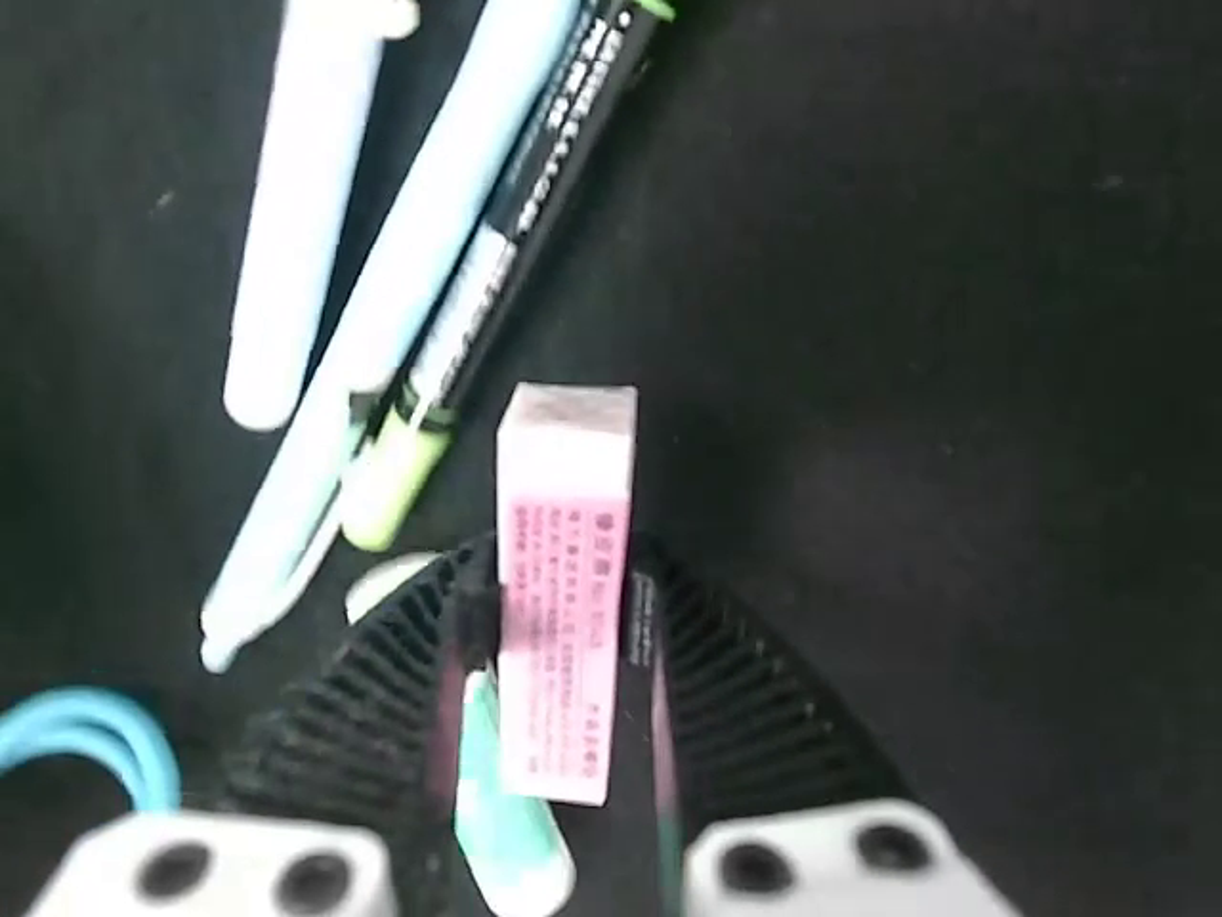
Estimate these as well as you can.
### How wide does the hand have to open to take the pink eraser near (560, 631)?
1.7 cm

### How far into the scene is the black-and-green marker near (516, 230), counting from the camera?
12.9 cm

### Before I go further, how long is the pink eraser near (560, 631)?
6.7 cm

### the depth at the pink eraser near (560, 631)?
12.8 cm

